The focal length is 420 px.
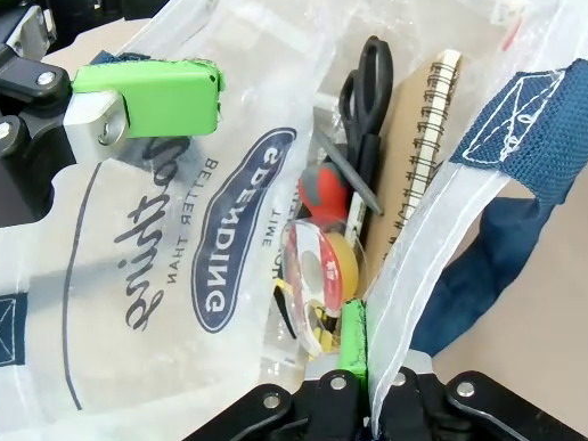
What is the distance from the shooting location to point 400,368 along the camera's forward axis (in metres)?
0.10

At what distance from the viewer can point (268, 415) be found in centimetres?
8.9

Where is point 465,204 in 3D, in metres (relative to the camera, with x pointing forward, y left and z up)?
(0.092, -0.040, 0.004)

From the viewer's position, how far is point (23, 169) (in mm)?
105

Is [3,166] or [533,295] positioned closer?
[3,166]

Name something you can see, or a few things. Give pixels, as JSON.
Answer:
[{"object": "tape roll", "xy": [325, 259]}, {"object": "spiral notebook", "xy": [421, 144]}]

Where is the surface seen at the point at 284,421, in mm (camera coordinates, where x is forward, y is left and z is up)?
(90, 2, -47)

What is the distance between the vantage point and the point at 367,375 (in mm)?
104

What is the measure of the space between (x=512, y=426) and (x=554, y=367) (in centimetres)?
27.9

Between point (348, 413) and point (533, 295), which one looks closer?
point (348, 413)

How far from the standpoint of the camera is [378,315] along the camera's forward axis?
11.1 centimetres

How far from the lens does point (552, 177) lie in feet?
0.27

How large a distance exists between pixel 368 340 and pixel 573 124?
7.7 centimetres

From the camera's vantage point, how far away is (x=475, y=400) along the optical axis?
0.09 meters

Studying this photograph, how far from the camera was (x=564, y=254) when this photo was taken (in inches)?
11.52

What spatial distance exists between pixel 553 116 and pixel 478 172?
0.02 meters
